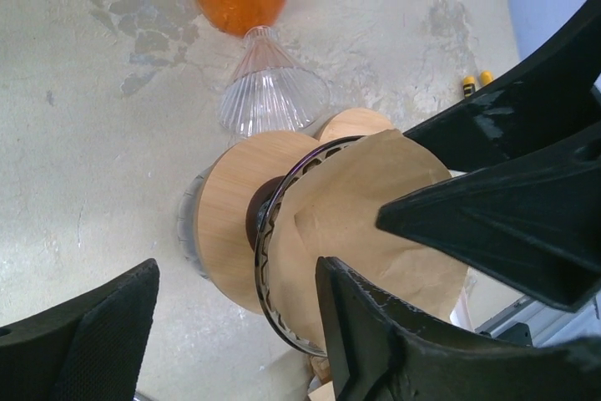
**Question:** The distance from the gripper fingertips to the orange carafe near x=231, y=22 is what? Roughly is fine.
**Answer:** About 26 cm straight-line.

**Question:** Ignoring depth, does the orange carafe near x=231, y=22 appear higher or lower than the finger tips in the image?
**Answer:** In the image, the orange carafe near x=231, y=22 appears higher than the finger tips.

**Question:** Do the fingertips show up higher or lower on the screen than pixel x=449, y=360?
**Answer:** The fingertips are higher in the camera image.

